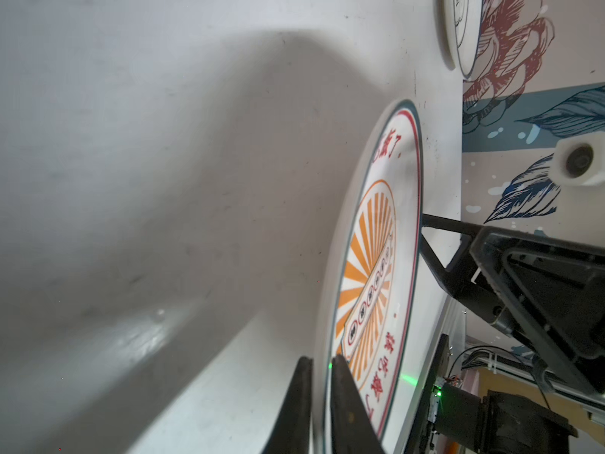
Input: Would you say pixel (82, 398) is behind pixel (383, 347), depth-wise, from the camera's view? True or false?
Output: False.
Input: Would you say pixel (388, 243) is behind pixel (294, 408), depth-wise, from the camera's view? True or false?
Output: True.
Input: Would you say pixel (353, 36) is behind pixel (124, 119), depth-wise, from the camera's view? True or false?
Output: True.
Input: Let me know the depth of pixel (149, 185). Tell me briefly.
Output: Maybe 73 mm.
Input: I'd like to know the distance between pixel (388, 243) and pixel (383, 347). Tell me briefly.
Output: Straight line: 67 mm.
